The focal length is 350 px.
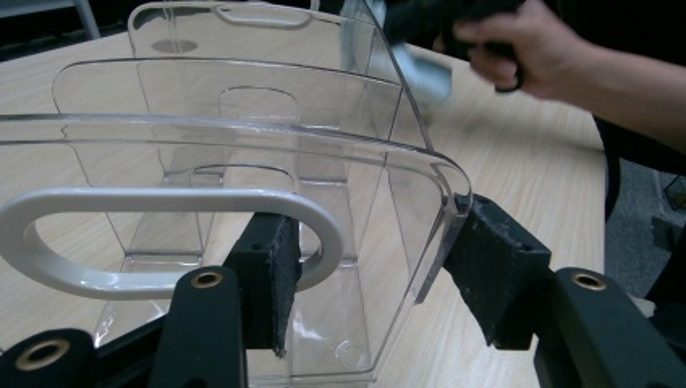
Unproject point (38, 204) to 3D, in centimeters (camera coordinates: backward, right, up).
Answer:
(-7.5, -6.6, -0.2)

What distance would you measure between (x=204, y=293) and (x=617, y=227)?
5.424 ft

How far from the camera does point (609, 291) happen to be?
64 millimetres

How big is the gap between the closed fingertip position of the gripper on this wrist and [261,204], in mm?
43

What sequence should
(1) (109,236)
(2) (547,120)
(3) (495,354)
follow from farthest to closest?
(2) (547,120) → (1) (109,236) → (3) (495,354)

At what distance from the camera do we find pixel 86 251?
0.220m

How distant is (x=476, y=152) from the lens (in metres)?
0.343

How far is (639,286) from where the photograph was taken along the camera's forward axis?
1.122 m

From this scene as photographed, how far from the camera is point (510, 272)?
0.072 m

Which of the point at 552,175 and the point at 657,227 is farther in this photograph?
the point at 657,227

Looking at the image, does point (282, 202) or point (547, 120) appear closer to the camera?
point (282, 202)

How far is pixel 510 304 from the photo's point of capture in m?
0.074

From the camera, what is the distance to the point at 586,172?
1.112 ft

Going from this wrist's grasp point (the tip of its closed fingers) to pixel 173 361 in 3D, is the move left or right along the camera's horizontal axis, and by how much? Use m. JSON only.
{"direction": "left", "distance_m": 0.033}

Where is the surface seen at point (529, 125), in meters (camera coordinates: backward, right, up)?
(-0.395, 0.211, 0.078)

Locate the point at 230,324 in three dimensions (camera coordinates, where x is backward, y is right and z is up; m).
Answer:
(-0.055, -0.018, -0.020)

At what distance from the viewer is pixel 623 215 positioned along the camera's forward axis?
4.503ft

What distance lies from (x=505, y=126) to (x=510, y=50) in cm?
11.1

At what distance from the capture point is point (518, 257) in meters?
0.070

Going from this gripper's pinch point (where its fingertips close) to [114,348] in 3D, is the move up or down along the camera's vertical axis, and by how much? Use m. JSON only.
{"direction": "down", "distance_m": 0.019}

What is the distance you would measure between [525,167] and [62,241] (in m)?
0.375

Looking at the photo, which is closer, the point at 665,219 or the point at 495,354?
the point at 495,354

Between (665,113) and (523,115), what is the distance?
0.130 metres

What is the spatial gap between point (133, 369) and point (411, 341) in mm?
165

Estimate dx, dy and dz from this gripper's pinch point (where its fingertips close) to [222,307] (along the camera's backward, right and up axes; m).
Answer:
(0.055, -0.030, -0.011)

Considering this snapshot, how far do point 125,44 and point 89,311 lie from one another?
1.281 ft

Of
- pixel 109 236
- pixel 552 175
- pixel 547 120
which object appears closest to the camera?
pixel 109 236
